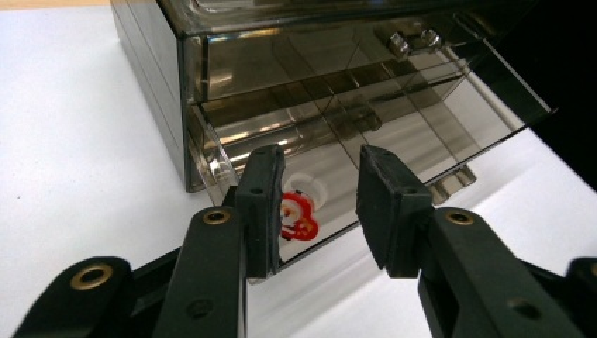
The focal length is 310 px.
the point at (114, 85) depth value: 8 inches
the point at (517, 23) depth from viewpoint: 8 inches
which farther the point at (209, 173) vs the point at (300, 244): the point at (209, 173)
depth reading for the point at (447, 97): 10 inches
